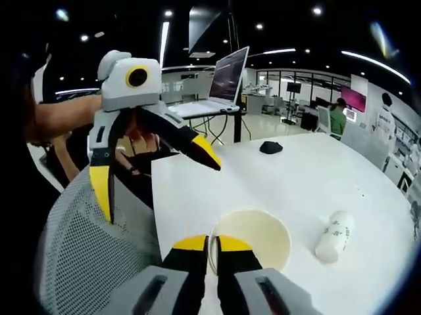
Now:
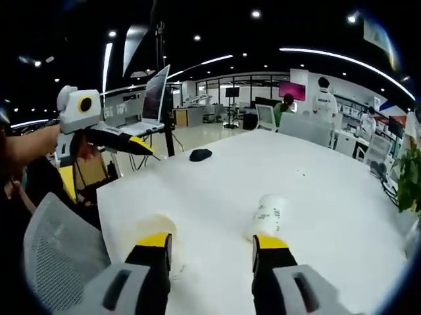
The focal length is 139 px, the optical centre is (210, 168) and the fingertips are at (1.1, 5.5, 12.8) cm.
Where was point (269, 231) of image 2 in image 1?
[338, 250]
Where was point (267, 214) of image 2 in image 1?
[340, 232]
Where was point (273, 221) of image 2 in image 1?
[343, 240]
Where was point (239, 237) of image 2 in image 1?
[307, 250]
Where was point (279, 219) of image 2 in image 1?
[347, 238]
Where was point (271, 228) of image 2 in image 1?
[340, 246]
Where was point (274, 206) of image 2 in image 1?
[347, 225]
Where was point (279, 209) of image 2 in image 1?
[350, 228]
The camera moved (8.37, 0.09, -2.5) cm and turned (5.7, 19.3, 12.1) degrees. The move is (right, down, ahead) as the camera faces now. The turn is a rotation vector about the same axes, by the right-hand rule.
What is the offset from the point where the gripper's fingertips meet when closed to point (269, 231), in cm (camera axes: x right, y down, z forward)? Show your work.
Same point in image 1: (338, 250)
Lens distortion: too large to triangulate
Estimated depth ≈ 19.7 cm
Right of the camera ≈ 9.6 cm
Down from the camera ≈ 10.4 cm
From the fingertips = (right, down, depth) - fingertips = (9.6, 10.4, 19.7) - (1.1, 5.5, 12.8) = (8.5, 4.9, 6.9) cm
Between the fingers? no
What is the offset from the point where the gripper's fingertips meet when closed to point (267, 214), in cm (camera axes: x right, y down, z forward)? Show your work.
Same point in image 1: (340, 232)
Lens distortion: too large to triangulate
Estimated depth ≈ 22.0 cm
Right of the camera ≈ 9.9 cm
Down from the camera ≈ 8.1 cm
From the fingertips = (right, down, depth) - fingertips = (9.9, 8.1, 22.0) - (1.1, 5.5, 12.8) = (8.8, 2.6, 9.2) cm
Between the fingers? no
